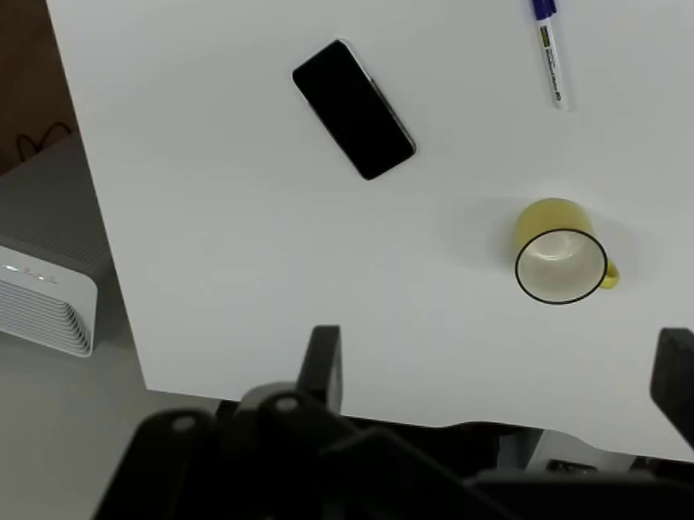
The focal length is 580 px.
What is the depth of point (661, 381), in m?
0.157
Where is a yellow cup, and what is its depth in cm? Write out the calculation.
Location: (564, 262)
Endpoints: (529, 207), (580, 299)
Apparent span = √((580 - 529)² + (299 - 207)²) = 105 px
True span ≈ 12.0 cm
Depth = focal length · true span / apparent span = 580 · 12.0 / 105 = 66.3 cm
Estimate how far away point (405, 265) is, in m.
0.752
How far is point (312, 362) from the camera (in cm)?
13.4
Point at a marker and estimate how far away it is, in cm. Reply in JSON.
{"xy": [545, 36], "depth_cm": 56.8}
